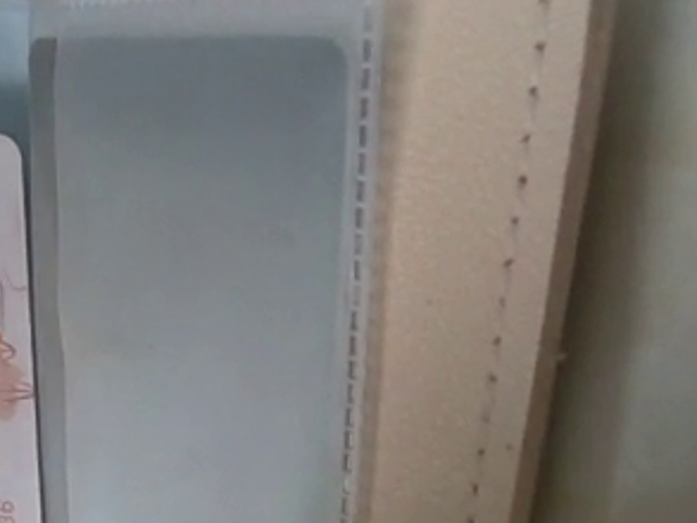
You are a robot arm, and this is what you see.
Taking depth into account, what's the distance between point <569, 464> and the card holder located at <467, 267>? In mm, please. 17
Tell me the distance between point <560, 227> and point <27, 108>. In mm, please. 70
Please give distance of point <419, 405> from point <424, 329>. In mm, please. 6
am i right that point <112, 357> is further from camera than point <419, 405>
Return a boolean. true
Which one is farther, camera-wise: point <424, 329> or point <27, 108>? point <27, 108>
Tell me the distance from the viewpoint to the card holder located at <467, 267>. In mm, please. 72
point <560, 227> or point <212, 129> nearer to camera point <560, 227>
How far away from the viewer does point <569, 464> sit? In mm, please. 74
